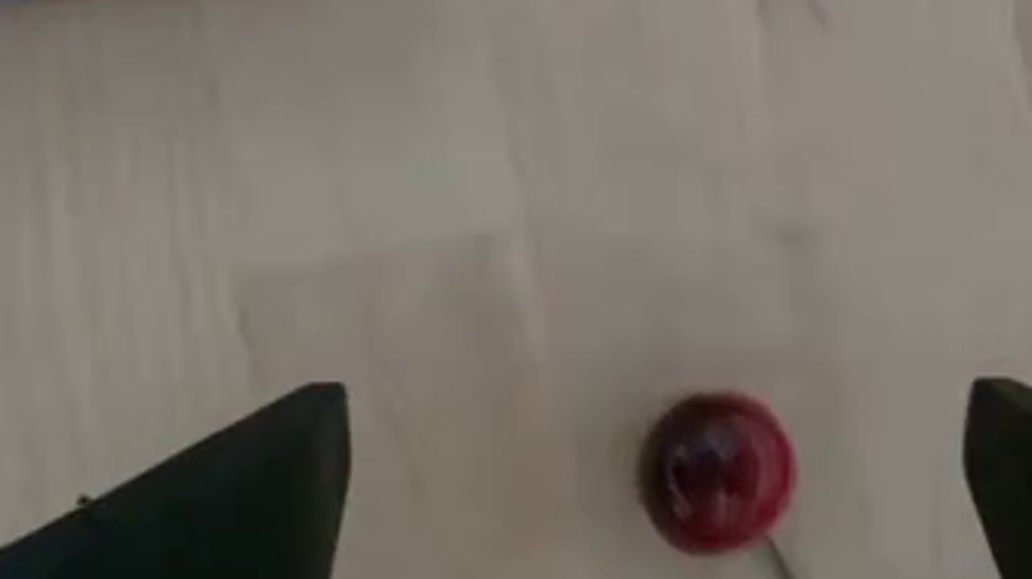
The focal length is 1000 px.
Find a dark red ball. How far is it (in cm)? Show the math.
Pixel: (716, 472)
Edges: (716, 392), (716, 552)
Size in pixels = 552 − 392 = 160 px
Actual size ≈ 2.3 cm
Distance from the camera = focal length × actual size ÷ size in pixels = 1000 × 2.3 ÷ 160 = 14.4 cm
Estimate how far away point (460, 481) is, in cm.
15.6
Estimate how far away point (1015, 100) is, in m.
0.175
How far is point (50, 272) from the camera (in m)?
0.152
